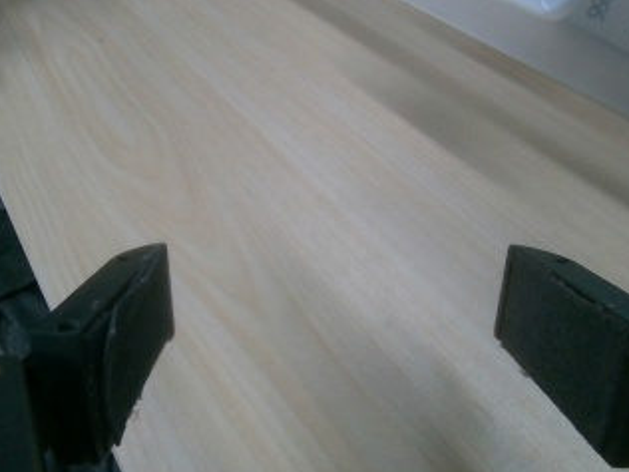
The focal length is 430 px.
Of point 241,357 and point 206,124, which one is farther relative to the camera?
point 206,124

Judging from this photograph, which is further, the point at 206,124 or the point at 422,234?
the point at 206,124

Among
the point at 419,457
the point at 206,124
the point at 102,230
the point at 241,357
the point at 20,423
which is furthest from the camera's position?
the point at 206,124

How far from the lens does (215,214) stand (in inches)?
6.77

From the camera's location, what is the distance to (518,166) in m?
0.17

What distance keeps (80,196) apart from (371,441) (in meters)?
0.15

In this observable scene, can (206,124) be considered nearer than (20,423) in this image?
No

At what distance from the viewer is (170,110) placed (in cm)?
20.5

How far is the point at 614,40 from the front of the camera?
18.6 centimetres

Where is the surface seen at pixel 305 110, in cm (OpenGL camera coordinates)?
(-0.4, 5.6, -19.4)

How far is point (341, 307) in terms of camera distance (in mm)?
147

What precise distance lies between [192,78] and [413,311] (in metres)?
0.16

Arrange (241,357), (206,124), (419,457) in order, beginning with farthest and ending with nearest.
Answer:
(206,124), (241,357), (419,457)

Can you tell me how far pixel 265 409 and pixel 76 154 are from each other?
5.90 inches

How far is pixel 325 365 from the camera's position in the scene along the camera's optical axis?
138mm

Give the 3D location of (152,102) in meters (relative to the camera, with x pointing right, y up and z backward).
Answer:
(-0.080, 0.066, -0.210)

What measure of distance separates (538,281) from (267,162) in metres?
0.12

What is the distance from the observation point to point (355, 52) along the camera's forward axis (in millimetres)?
208

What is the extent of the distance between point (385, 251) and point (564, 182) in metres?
0.07

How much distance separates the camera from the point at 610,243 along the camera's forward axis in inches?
5.77

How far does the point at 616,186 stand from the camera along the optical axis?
15.6 centimetres

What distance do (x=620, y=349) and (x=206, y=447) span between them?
11.1 cm

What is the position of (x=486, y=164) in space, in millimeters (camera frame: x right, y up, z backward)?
(65, 27, -167)
